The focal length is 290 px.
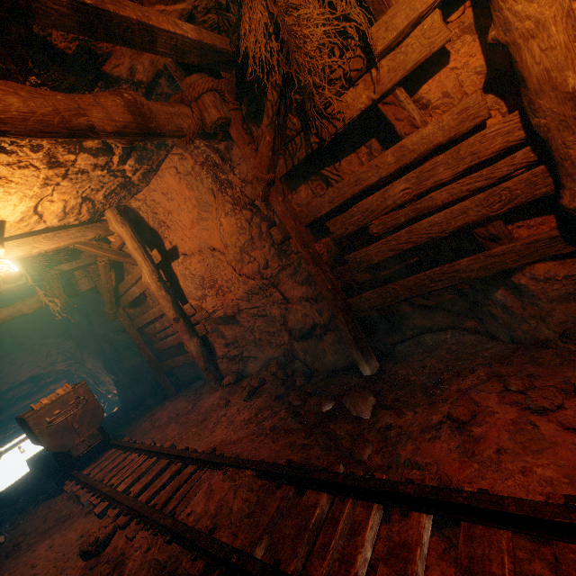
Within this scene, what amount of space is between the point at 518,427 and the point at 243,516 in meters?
2.28

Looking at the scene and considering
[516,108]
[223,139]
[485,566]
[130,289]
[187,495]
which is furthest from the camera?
[130,289]

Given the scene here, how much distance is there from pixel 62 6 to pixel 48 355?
1420 centimetres

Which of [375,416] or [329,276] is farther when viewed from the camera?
[329,276]

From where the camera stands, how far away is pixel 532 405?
6.99 feet

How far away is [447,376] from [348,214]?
2.06m

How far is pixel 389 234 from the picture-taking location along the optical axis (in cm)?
375

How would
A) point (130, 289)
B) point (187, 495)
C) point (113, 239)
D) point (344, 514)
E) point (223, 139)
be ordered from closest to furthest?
point (344, 514) → point (187, 495) → point (223, 139) → point (113, 239) → point (130, 289)

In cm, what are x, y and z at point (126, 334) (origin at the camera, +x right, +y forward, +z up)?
(-540, 963, -155)

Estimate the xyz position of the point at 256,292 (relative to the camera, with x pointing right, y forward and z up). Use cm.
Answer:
(-57, 529, -7)

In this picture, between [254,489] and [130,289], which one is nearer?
[254,489]

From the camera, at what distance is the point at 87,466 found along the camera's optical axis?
5547mm

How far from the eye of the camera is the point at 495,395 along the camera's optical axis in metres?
2.43

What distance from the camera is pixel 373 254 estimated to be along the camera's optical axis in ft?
11.2

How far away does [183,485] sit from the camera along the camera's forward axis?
3.40 meters

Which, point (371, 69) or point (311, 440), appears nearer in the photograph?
point (371, 69)

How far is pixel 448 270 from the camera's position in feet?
9.92

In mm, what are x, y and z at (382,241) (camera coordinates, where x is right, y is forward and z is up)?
(1079, 3305, 532)

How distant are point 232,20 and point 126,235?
427 cm

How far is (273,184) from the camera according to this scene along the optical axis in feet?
11.7

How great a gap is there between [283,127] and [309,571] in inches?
157

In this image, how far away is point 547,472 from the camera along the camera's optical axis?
1688mm

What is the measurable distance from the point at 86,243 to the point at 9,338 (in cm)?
724
